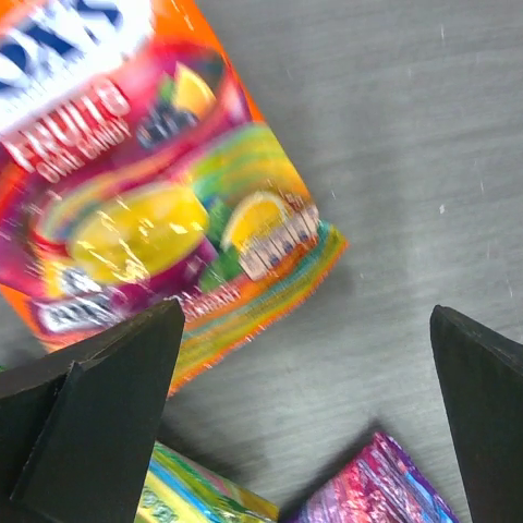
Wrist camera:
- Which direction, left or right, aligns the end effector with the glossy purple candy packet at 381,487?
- I'd say right.
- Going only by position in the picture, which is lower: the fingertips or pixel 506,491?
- In the picture, pixel 506,491 appears lower than the fingertips.
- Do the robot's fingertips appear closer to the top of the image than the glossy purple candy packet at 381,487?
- Yes.
